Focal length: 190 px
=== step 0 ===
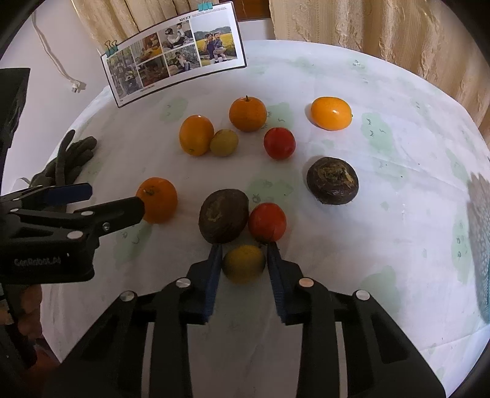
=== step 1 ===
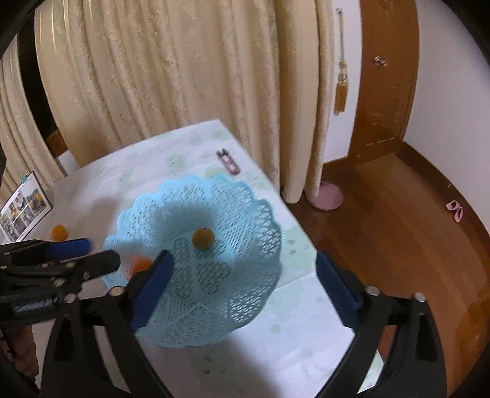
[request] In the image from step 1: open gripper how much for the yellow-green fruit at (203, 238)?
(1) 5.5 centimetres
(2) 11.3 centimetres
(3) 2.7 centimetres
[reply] 3
